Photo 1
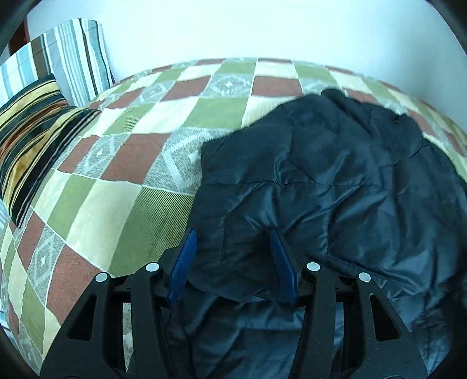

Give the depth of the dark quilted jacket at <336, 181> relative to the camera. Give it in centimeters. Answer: 12.8 centimeters or so.
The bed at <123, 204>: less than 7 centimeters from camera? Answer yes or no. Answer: no
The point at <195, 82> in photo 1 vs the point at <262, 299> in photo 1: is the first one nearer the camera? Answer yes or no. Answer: no
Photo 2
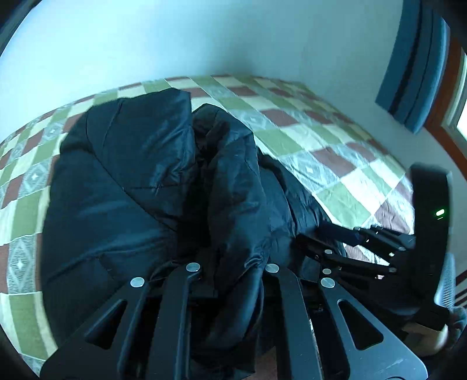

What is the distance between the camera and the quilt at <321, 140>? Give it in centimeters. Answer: 45.8 centimeters or so.
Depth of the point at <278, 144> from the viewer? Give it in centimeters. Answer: About 40.1 centimeters.
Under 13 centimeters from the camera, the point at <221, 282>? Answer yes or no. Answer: yes
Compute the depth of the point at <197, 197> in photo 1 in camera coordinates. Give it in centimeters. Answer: Depth: 13.9 centimeters.
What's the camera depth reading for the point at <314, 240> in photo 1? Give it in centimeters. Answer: I'd estimate 10.9 centimeters.
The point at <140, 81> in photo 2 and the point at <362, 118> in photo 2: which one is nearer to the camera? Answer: The point at <140, 81> in photo 2 is in front.
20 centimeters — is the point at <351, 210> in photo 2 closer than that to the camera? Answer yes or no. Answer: no
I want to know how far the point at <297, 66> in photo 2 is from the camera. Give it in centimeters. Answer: 87.2 centimeters from the camera.
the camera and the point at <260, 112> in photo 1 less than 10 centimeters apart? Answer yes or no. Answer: no
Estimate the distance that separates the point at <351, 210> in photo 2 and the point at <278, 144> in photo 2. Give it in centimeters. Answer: They're about 21.7 centimeters apart.
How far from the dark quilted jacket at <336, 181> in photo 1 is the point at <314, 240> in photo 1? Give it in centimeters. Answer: The distance is about 5.3 centimeters.
